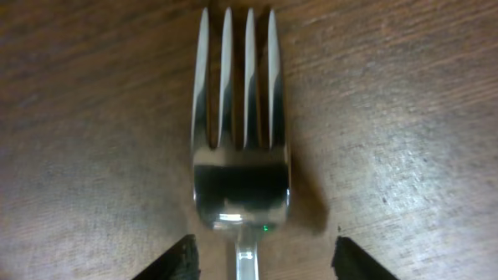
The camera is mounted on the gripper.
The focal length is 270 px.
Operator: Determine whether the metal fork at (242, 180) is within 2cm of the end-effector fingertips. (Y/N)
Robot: N
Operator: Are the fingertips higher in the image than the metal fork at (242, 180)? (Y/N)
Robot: N
